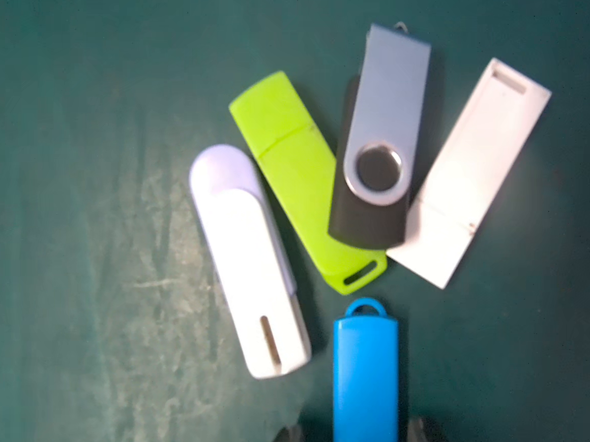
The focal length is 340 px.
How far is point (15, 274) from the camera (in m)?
0.102
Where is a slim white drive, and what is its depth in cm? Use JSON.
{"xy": [507, 101], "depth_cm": 9.1}
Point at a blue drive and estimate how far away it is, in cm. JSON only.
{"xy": [365, 334], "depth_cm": 8.9}
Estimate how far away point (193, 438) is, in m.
0.099
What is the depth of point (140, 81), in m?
0.102
